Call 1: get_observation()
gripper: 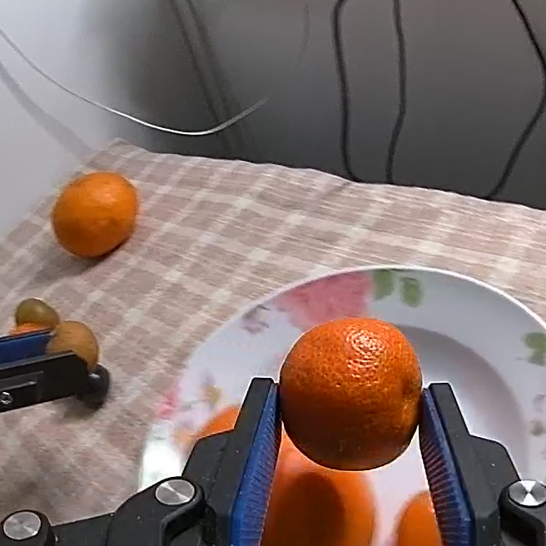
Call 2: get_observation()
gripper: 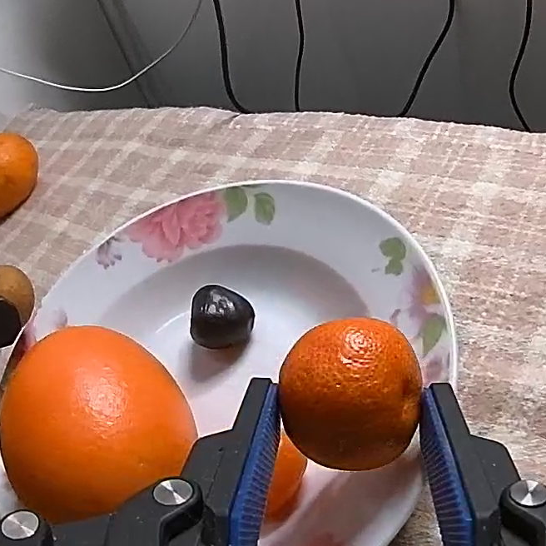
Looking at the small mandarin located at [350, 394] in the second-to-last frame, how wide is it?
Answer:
About 1.3 inches.
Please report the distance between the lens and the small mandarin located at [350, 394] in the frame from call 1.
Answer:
4.2 inches or so.
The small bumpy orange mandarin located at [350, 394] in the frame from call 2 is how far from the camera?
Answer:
4.3 inches.
